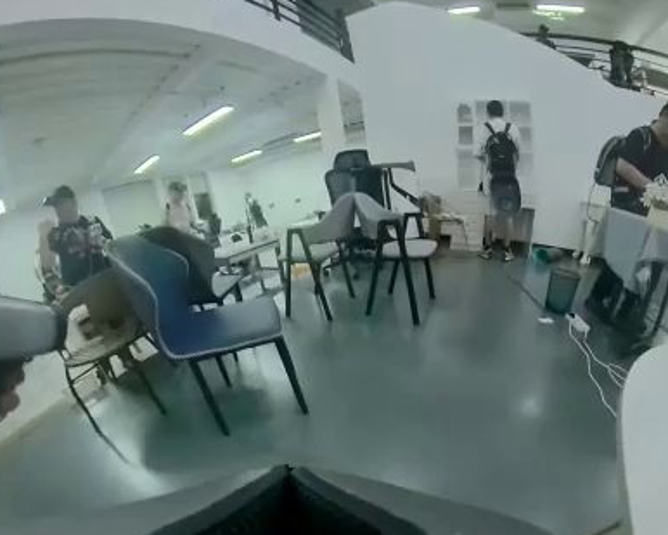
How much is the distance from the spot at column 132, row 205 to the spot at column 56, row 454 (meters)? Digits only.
5.36
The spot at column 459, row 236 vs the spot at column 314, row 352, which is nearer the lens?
spot at column 314, row 352
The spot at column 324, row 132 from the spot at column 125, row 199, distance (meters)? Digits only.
4.19
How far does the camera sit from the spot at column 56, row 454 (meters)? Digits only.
0.64
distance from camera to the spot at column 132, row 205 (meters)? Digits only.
4.63
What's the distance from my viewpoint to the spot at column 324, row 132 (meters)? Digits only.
3.66
